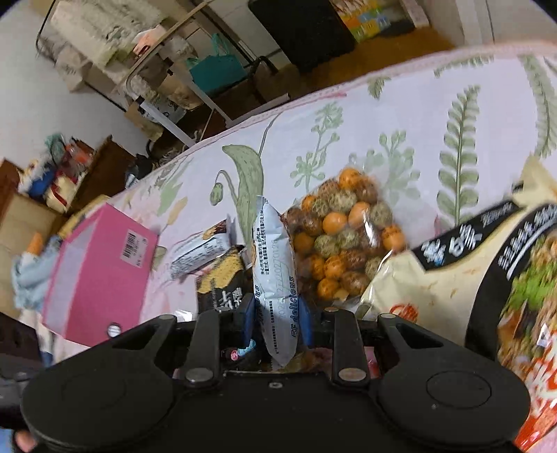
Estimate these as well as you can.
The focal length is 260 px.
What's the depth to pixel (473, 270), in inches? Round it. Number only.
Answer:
4
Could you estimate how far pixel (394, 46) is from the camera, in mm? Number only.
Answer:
917
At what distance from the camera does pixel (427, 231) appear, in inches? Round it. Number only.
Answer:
6
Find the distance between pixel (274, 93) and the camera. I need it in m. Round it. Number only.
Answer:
1.27
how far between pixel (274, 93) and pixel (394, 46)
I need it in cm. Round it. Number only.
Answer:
71
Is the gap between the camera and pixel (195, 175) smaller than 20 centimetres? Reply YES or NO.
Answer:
NO
